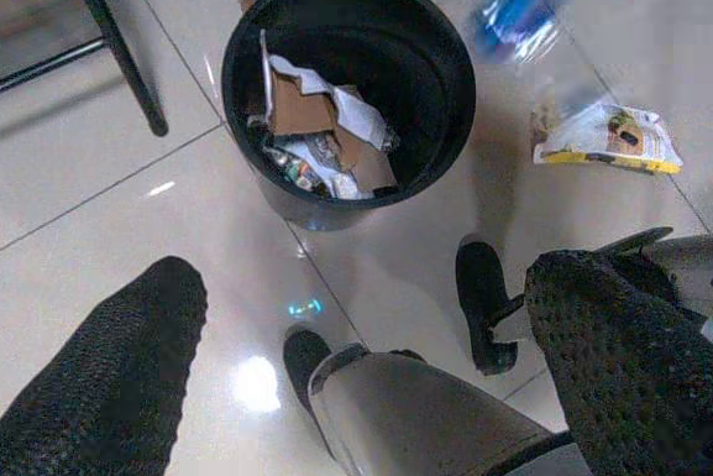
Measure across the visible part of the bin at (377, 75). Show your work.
Actual size ≈ 25.6 cm
Edges: (235, 140), (460, 38)
Size in the image = √((460 - 235)² + (140 - 38)²) = 247 px
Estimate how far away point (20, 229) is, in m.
0.664
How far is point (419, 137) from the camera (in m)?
0.627
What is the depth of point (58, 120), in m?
0.683
